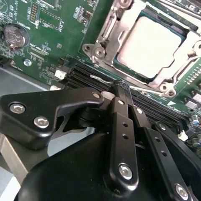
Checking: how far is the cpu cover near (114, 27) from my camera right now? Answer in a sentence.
Along the camera's viewing axis, the cpu cover near (114, 27) is 0.134 meters out.
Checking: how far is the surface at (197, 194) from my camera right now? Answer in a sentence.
Along the camera's viewing axis, the surface at (197, 194) is 0.081 meters out.
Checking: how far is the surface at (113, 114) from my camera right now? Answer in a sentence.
Along the camera's viewing axis, the surface at (113, 114) is 0.102 meters out.
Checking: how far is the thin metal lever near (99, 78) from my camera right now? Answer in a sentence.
Along the camera's viewing axis, the thin metal lever near (99, 78) is 0.169 meters out.
